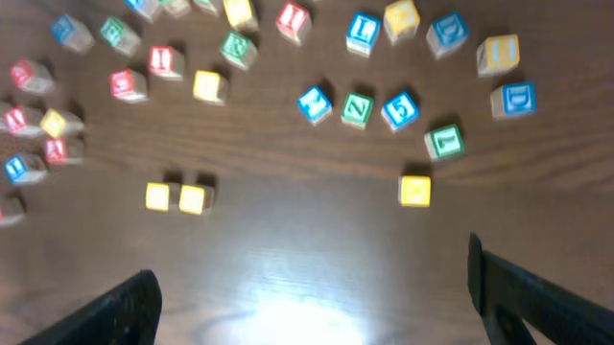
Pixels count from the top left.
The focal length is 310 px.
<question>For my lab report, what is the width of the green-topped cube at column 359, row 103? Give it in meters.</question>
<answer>0.031</answer>
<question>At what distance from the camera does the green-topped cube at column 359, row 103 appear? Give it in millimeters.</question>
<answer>353</answer>
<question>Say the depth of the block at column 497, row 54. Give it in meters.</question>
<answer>0.329</answer>
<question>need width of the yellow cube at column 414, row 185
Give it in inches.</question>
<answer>1.3</answer>
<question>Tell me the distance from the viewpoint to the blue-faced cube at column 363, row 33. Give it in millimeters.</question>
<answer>351</answer>
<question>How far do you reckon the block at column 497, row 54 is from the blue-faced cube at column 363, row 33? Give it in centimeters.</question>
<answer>14.5</answer>
